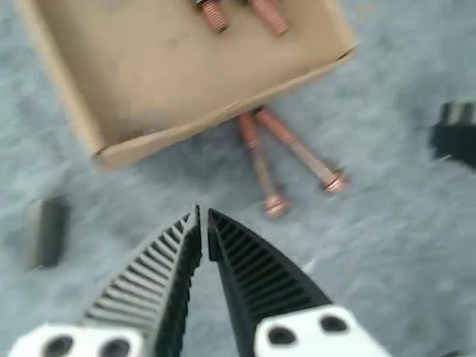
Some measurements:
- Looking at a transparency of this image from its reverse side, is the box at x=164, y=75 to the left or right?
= right
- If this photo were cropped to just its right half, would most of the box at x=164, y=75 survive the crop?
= no
